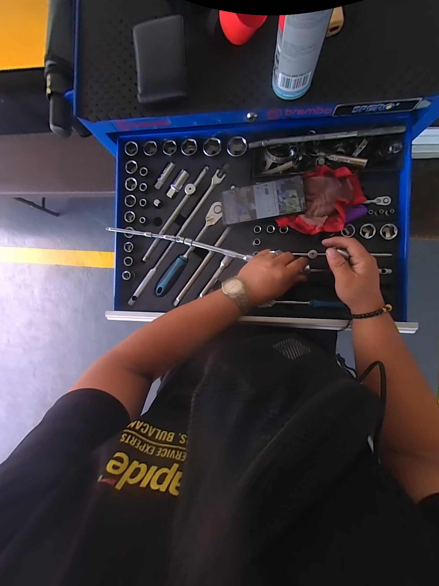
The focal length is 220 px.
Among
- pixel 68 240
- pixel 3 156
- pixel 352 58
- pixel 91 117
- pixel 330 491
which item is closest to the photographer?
pixel 330 491

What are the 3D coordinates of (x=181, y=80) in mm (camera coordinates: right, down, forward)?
(-66, -363, 368)

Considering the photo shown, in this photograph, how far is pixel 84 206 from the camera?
149.0 centimetres

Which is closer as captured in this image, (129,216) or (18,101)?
(129,216)

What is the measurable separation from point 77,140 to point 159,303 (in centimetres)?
118.9

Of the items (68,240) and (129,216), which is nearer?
(129,216)

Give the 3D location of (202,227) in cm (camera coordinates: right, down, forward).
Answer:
(-3.7, -14.2, 46.6)

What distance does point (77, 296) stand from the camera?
4.883ft

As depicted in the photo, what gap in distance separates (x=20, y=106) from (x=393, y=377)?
1900 mm

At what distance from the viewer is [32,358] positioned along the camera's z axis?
154.6cm

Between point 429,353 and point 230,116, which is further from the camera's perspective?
point 429,353

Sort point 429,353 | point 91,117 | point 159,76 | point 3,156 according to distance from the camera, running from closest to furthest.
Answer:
point 159,76
point 91,117
point 3,156
point 429,353

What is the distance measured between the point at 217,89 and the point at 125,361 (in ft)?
1.54

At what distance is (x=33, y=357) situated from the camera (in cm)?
156.0

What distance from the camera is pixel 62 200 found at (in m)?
1.40

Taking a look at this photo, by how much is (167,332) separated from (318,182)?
1.320 feet

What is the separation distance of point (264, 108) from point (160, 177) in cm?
24.0

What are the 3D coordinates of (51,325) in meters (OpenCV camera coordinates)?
(-1.185, 0.228, 1.519)

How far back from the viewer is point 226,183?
45.9 centimetres

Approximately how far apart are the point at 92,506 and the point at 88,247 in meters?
1.76

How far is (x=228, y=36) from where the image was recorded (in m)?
0.35

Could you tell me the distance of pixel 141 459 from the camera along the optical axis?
0.18 metres

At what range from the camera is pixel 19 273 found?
1538 mm
